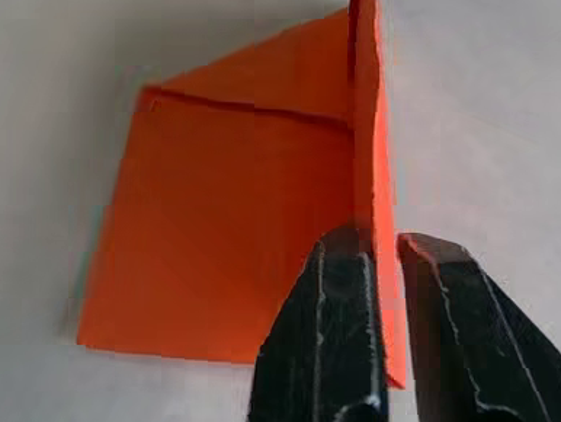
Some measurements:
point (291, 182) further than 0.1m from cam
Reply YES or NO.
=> YES.
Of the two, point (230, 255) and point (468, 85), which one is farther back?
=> Point (468, 85).
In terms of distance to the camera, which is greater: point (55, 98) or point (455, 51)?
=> Point (455, 51).
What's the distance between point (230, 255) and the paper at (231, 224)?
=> 0.008m.
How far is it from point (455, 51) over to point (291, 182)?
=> 0.116m.
